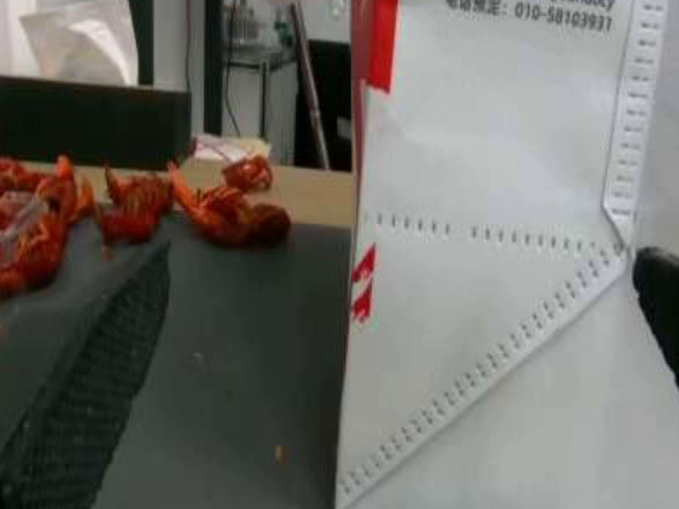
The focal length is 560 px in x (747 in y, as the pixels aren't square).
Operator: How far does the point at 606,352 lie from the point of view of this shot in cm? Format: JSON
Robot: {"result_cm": 19.3}
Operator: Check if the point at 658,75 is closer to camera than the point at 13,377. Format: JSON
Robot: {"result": false}
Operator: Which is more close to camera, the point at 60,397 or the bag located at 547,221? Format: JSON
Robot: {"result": "point at 60,397"}
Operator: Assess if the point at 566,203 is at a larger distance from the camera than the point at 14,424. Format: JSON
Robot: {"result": true}
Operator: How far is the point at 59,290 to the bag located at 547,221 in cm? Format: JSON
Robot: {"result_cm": 34.0}
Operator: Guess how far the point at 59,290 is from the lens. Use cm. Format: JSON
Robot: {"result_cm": 39.7}
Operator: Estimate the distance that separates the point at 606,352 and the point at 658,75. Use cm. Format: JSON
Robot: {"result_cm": 7.2}
